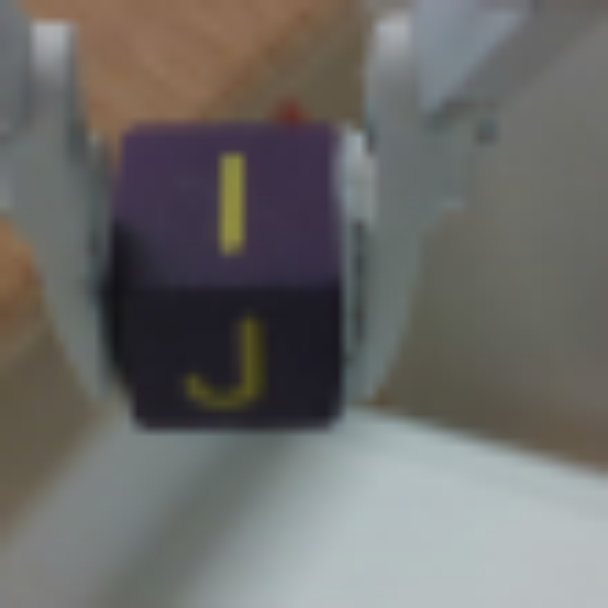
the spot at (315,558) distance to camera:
310mm
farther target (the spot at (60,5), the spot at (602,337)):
the spot at (602,337)
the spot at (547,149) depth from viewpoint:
373mm
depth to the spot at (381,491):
326mm
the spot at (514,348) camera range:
423mm
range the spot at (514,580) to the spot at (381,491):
45mm
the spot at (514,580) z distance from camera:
300mm
